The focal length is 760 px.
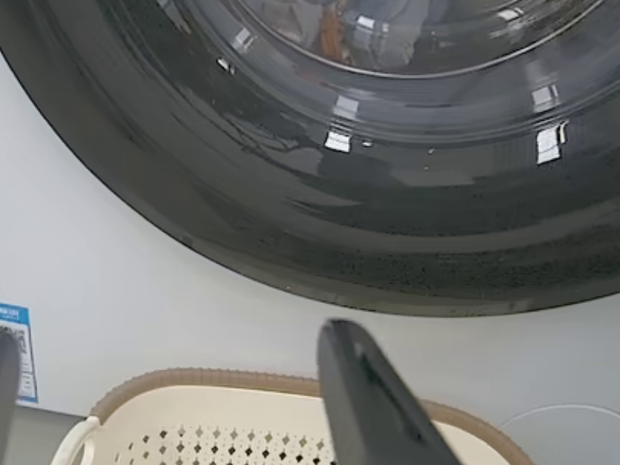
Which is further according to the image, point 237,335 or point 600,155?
point 237,335

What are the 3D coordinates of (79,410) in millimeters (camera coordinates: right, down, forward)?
(-190, 148, 600)

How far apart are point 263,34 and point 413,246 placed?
0.145 m

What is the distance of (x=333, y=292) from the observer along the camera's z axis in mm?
450

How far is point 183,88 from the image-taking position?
406mm

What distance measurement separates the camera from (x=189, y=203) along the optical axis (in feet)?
1.395

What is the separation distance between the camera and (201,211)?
428 millimetres

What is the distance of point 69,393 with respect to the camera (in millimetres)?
588

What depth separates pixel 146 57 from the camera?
39.5 cm

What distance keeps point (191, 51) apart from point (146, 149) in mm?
60

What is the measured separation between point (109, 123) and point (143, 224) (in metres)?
0.094

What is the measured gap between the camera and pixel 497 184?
0.420 metres

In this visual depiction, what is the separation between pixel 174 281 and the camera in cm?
50.6

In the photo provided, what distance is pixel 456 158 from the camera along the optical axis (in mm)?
426

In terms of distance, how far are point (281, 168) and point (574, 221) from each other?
0.155 m

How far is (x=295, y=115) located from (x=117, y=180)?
0.355ft

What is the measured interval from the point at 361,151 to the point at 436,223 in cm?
5.7

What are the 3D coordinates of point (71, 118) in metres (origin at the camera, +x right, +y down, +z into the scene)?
(-0.132, -0.062, 0.399)

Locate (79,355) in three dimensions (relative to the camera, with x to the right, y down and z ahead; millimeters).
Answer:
(-178, 96, 559)
